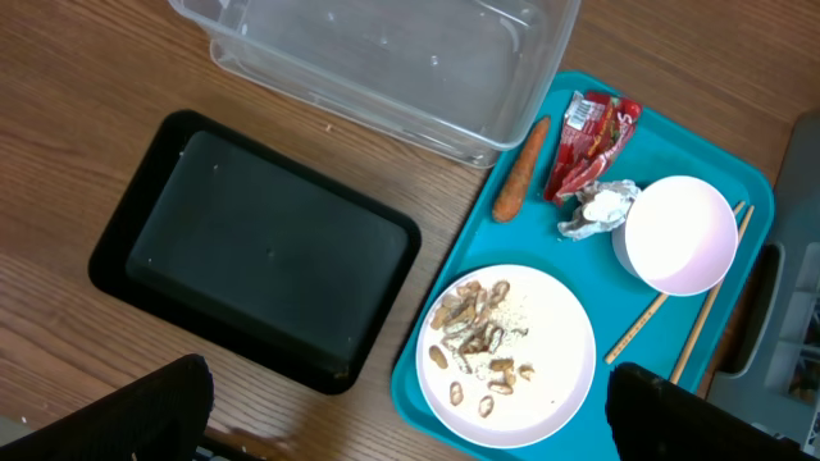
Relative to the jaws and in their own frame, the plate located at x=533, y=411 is 129 mm to the right, 290 mm down and 238 mm forward.
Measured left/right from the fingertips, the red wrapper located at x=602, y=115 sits 202 mm to the right.
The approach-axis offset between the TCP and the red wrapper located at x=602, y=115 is 376 mm.
